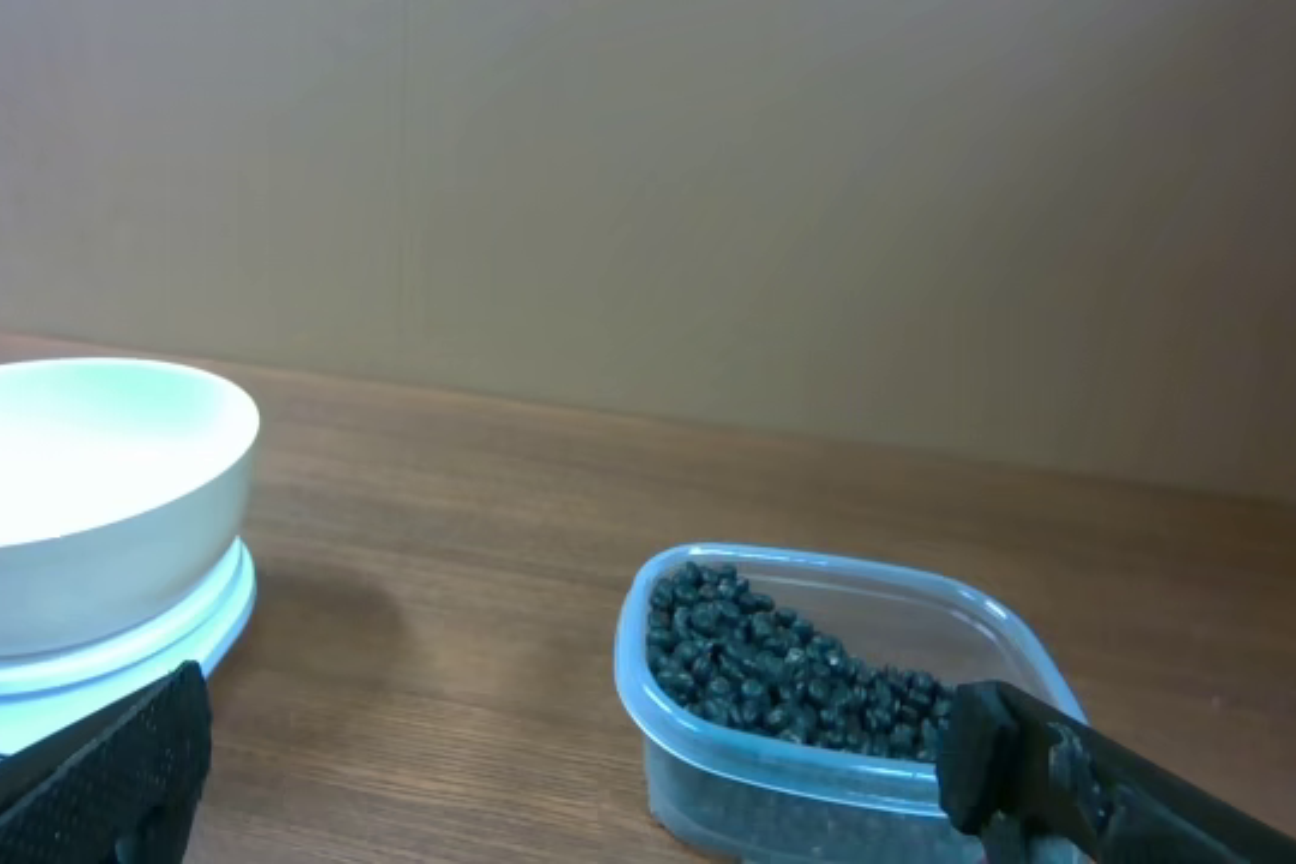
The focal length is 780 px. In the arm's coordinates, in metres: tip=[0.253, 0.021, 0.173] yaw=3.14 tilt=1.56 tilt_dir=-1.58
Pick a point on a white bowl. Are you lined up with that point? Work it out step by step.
White bowl: pixel (39, 481)
Going straight down, the gripper lands: below the image
Offset right in the image ≈ -0.251 m
Offset up in the image ≈ 0.250 m
Image right, in the arm's axes = (cos(yaw), sin(yaw)) = (cos(3.14), sin(3.14)) = (-1.000, 0.002)
Image up, in the arm's axes = (-sin(yaw), cos(yaw)) = (-0.002, -1.000)
Move = offset right · image right + offset up · image up = -0.251 · (-1.000, 0.002) + 0.250 · (-0.002, -1.000) = (0.251, -0.251) m
Goal = tip + move = (0.253, 0.021) + (0.251, -0.251) = (0.504, -0.230) m
Length of the move = √(0.251² + (-0.251)²) = 0.355 m
Lined up (within 0.02 m)? 0.355 ≥ 0.02, so no
